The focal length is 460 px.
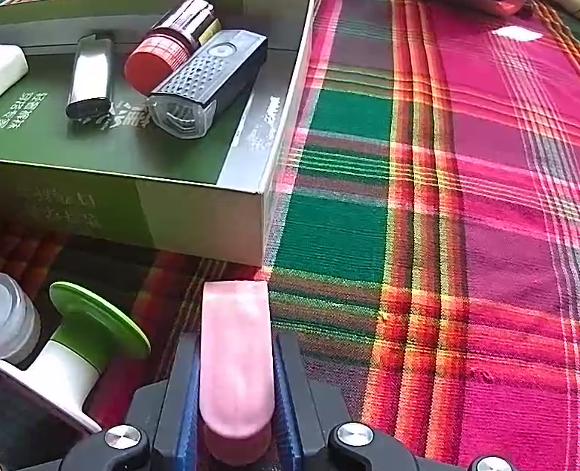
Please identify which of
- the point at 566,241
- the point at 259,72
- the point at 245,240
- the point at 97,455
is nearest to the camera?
the point at 97,455

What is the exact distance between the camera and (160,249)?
15.2cm

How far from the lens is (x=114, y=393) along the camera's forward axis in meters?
0.121

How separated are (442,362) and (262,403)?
62mm

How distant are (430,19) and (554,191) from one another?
0.169 meters

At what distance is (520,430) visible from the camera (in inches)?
4.60

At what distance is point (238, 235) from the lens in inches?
5.47

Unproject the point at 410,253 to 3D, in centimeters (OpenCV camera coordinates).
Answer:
(4.2, 0.6, 15.7)

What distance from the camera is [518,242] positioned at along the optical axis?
6.42 inches

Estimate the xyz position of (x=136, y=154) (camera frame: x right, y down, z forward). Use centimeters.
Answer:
(-6.4, -3.4, 18.3)

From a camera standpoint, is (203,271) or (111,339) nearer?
(111,339)

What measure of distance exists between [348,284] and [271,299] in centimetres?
2.6

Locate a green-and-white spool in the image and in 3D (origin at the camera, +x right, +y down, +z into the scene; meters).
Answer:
(79, 352), at (-0.054, 0.031, 0.107)

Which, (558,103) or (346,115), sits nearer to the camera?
(346,115)

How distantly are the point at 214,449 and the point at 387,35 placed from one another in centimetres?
25.5

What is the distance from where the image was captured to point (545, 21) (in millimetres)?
324

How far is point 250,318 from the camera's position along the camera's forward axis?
0.379 feet

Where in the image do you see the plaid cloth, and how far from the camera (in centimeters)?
(532, 255), 15.9 centimeters

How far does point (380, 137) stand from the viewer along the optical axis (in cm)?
19.8
